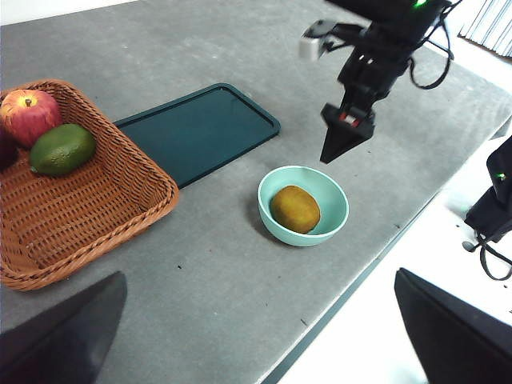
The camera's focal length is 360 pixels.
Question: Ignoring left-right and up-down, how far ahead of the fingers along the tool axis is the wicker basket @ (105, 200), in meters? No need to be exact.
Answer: 0.32 meters

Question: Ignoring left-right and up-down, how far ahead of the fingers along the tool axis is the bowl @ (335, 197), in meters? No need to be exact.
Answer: 0.36 meters

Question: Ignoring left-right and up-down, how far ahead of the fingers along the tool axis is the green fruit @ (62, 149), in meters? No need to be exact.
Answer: 0.33 meters

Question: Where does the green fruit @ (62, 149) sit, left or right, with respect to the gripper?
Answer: left

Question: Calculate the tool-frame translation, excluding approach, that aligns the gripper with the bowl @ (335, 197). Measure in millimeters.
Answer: right: 99 millimeters; down: 109 millimeters

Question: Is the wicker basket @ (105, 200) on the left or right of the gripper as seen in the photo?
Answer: left

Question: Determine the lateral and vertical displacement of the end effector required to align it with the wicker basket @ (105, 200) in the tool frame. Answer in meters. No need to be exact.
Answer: left: 0.20 meters; down: 0.10 meters

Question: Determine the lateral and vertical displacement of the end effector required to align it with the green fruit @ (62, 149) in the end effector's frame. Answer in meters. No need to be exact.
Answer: left: 0.24 meters; down: 0.04 meters

